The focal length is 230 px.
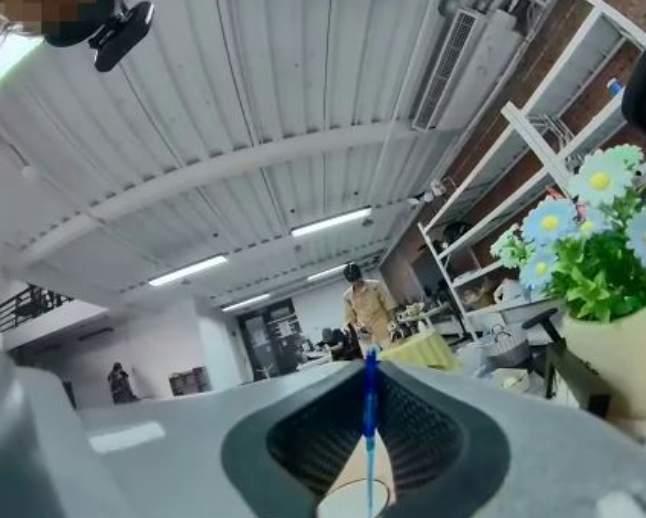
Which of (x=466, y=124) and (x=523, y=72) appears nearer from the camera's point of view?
(x=523, y=72)

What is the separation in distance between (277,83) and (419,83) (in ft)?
4.469

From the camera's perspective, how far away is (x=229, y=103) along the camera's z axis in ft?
5.343

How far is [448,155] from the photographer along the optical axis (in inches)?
102.11

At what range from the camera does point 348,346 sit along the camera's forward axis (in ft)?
11.784

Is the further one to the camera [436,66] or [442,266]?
[442,266]

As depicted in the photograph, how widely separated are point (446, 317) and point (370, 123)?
329.3 centimetres

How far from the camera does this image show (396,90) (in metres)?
1.847

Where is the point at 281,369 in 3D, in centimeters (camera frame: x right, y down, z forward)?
(-99.5, 247.9, 509.2)

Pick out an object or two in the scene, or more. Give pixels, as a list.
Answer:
- stick (370, 433)

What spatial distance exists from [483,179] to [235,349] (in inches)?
236.10

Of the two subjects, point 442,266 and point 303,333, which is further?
point 303,333

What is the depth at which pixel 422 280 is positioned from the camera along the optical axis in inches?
147.62

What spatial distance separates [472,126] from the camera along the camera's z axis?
1978mm

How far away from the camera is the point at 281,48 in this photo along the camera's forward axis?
1.312 metres

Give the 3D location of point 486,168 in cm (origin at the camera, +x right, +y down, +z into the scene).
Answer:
(147.4, -84.2, 168.5)

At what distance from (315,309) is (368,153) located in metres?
3.678

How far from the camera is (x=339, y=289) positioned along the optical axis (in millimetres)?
5421
